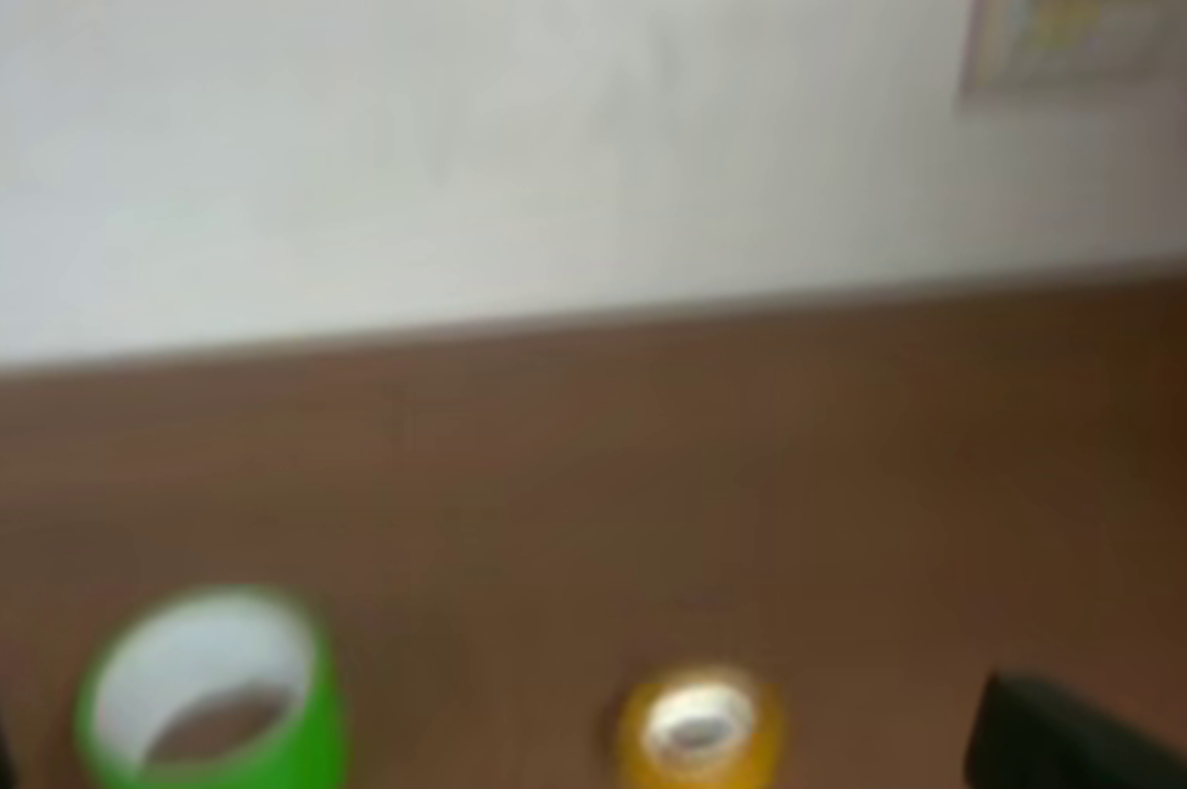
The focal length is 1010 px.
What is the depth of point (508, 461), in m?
0.549
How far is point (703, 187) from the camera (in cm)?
64.7
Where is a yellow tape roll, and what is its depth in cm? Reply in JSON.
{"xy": [700, 719], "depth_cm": 37.9}
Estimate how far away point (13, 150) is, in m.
0.608
